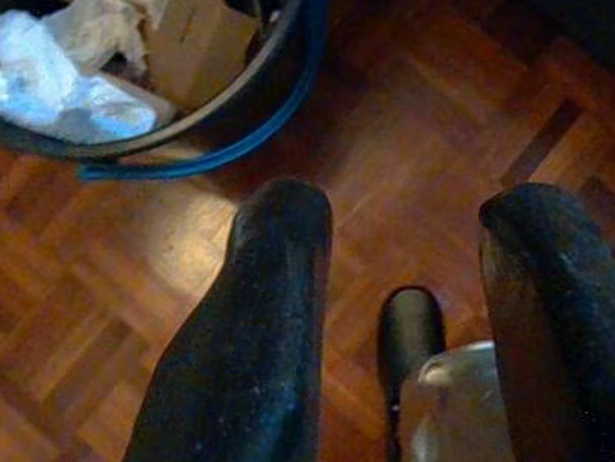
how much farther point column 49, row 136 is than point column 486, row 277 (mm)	319
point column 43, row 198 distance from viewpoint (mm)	673
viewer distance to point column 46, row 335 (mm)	671
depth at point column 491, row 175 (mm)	632
